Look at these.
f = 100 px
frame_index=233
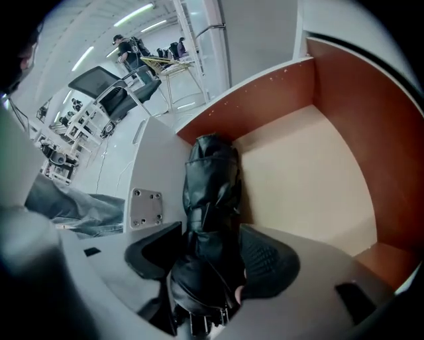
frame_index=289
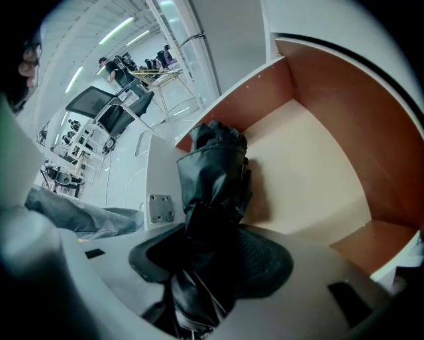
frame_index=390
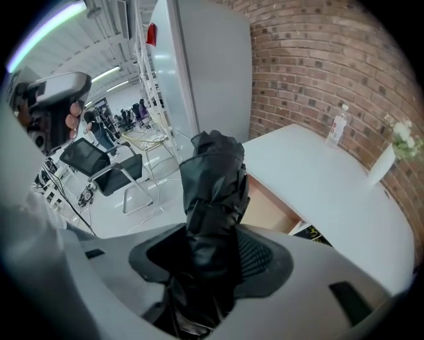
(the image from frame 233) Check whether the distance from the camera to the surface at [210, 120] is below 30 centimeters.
Yes
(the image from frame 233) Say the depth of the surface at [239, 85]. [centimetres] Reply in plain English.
It's about 11.2 centimeters away.
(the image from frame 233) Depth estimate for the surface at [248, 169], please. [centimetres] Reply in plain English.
Maybe 16.4 centimeters.
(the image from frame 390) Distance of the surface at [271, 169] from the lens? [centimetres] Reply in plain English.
27.0 centimeters or so.
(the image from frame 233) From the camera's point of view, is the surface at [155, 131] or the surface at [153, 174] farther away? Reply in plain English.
Looks like the surface at [155, 131].
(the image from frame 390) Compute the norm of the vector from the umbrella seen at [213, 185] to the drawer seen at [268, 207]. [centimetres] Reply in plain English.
Just about 42.1 centimeters.
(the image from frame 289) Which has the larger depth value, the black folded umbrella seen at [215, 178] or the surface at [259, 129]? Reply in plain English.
The surface at [259, 129] is the farther one.
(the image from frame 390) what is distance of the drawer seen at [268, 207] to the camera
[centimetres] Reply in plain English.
Its depth is about 40.1 centimeters.
